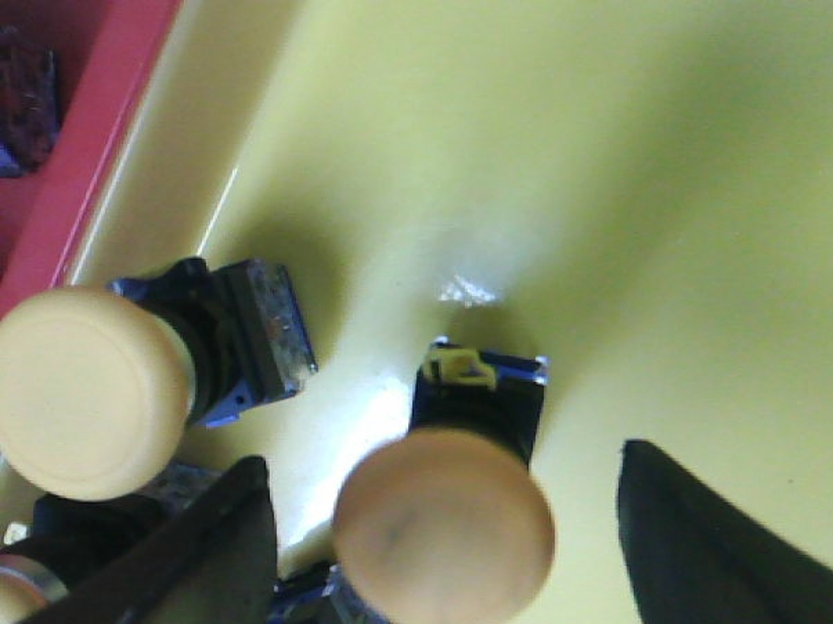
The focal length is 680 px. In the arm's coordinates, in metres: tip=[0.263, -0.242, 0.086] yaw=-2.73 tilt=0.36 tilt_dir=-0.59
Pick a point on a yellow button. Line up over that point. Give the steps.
Yellow button: pixel (97, 374)
Spot straight below the gripper: (452, 499)
Gap right in the picture ≈ -0.057 m
Gap up in the picture ≈ 0.024 m
Picture right, in the arm's axes = (cos(yaw), sin(yaw)) = (cos(-2.73), sin(-2.73)) = (-0.916, -0.400)
Picture up, in the arm's axes = (-sin(yaw), cos(yaw)) = (0.400, -0.916)
Move = gap right * picture right + gap up * picture up = -0.057 * (-0.916, -0.400) + 0.024 * (0.400, -0.916) = (0.062, 0.001) m
Goal = tip + move = (0.263, -0.242) + (0.062, 0.001) = (0.325, -0.241) m
Distance to move = sqrt(0.062^2 + 0.001^2) = 0.062 m
Already lined up (within 0.02 m)? 0.062 >= 0.02, so no
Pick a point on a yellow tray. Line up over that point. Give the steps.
Yellow tray: pixel (631, 193)
Spot straight below the gripper: (452, 499)
Gap right in the picture ≈ 0.035 m
Gap up in the picture ≈ 0.059 m
Picture right, in the arm's axes = (cos(yaw), sin(yaw)) = (cos(-2.73), sin(-2.73)) = (-0.916, -0.400)
Picture up, in the arm's axes = (-sin(yaw), cos(yaw)) = (0.400, -0.916)
Move = gap right * picture right + gap up * picture up = 0.035 * (-0.916, -0.400) + 0.059 * (0.400, -0.916) = (-0.008, -0.068) m
Goal = tip + move = (0.263, -0.242) + (-0.008, -0.068) = (0.255, -0.310) m
Distance to move = sqrt((-0.008)^2 + (-0.068)^2) = 0.068 m
Already lined up (within 0.02 m)? 0.068 >= 0.02, so no
